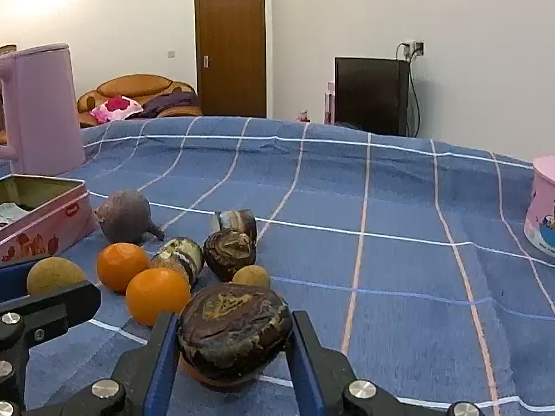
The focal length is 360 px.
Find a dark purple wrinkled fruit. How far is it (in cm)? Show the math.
Position in the image: (124, 217)
Endpoints: (104, 233), (150, 210)
Apparent size = sqrt((150 - 104)^2 + (233 - 210)^2) = 51 px
Real size: about 4.5 cm
Depth = focal length * real size / apparent size = 360 * 4.5 / 51 = 31.8 cm
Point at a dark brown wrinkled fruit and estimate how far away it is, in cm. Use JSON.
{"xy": [233, 330], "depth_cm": 10.1}
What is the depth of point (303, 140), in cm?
46.4
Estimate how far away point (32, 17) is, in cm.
347.1
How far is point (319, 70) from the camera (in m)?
2.750
